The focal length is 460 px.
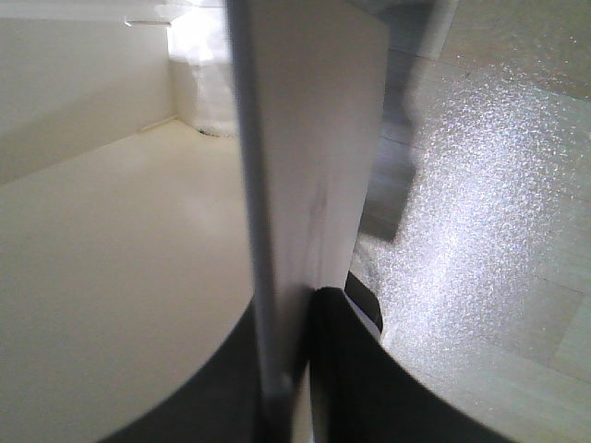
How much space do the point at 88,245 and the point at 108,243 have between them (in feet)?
0.044

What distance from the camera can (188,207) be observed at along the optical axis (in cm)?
41.2

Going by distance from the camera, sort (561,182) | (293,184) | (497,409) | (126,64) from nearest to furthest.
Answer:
1. (293,184)
2. (126,64)
3. (561,182)
4. (497,409)

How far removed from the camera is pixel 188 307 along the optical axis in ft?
0.894

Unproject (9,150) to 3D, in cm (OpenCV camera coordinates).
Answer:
(-22.8, -4.4, 36.6)

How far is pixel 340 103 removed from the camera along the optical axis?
0.522 ft

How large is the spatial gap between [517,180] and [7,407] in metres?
0.627

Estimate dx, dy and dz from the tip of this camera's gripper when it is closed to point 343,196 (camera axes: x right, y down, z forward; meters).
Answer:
(0.020, -0.034, 0.073)

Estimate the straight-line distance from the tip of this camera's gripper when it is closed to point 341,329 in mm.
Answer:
30

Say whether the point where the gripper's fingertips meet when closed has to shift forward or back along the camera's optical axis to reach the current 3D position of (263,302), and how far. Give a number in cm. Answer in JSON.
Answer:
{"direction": "back", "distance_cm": 2.3}

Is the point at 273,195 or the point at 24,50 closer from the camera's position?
the point at 273,195

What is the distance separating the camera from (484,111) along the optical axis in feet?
2.048

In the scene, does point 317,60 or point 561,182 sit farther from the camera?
point 561,182

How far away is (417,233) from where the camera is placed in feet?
2.455

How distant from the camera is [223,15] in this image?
1.780 ft

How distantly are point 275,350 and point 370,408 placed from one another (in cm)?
2.5

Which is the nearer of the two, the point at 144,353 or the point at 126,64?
the point at 144,353

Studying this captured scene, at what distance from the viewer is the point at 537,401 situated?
2.354ft

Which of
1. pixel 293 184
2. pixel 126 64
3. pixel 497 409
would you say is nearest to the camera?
pixel 293 184

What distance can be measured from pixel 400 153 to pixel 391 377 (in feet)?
2.121

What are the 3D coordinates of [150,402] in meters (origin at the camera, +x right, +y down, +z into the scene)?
(-0.062, 0.084, 0.196)

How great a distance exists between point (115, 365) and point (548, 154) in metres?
0.591

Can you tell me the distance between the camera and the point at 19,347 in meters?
0.226

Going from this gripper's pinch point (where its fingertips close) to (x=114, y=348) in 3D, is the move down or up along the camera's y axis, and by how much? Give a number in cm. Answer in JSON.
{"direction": "down", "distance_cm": 4.1}

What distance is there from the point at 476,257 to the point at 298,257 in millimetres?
637

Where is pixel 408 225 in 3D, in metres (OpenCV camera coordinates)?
(0.185, 0.032, 0.757)

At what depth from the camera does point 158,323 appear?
252mm
